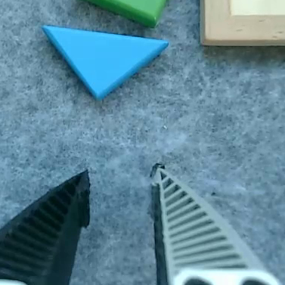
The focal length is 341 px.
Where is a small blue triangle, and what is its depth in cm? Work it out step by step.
Position in the image: (103, 55)
Endpoints: (97, 98), (105, 32)
Apparent size = sqrt((105 - 97)^2 + (98 - 32)^2) = 66 px
Actual size: about 2.4 cm
Distance = focal length * actual size / apparent size = 341 * 2.4 / 66 = 12.4 cm
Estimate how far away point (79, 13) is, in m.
0.13
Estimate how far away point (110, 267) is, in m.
0.12
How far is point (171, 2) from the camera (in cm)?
13.1
